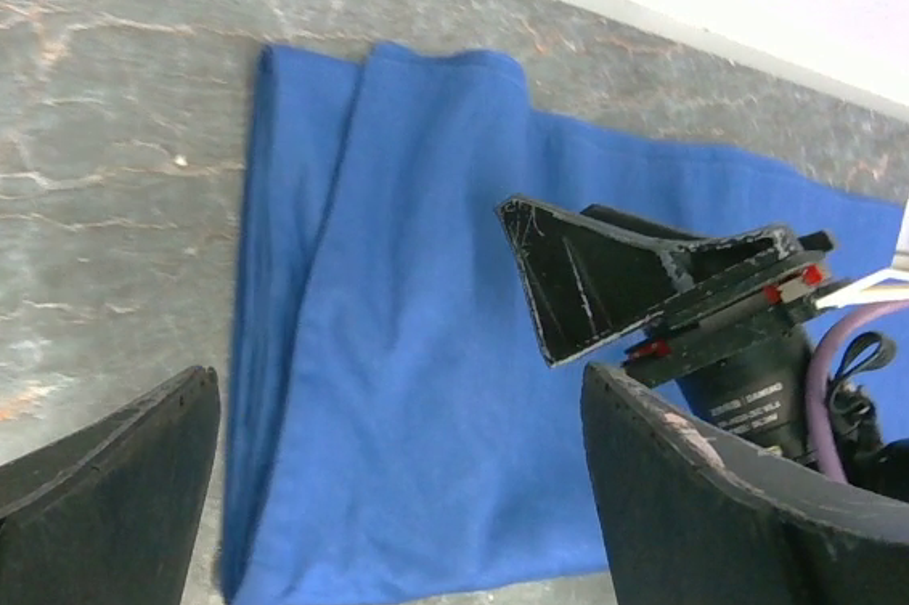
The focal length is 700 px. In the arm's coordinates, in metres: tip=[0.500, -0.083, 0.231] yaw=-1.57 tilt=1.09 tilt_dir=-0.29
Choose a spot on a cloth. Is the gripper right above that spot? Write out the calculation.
Cloth: pixel (407, 474)
Spot straight below the gripper: (191, 380)
Gap right in the image ≈ 0.119 m
Gap up in the image ≈ -0.052 m
Image right, in the arm's axes = (cos(yaw), sin(yaw)) = (cos(-1.57), sin(-1.57)) = (0.001, -1.000)
Image up, in the arm's axes = (-sin(yaw), cos(yaw)) = (1.000, 0.001)
Move = gap right * image right + gap up * image up = 0.119 * (0.001, -1.000) + (-0.052) * (1.000, 0.001) = (-0.052, -0.119) m
New position = tip + move = (0.500, -0.083) + (-0.052, -0.119) = (0.448, -0.202) m
Distance to move = sqrt((-0.052)^2 + (-0.119)^2) = 0.130 m
Lined up (within 0.02 m)? 0.130 >= 0.02, so no
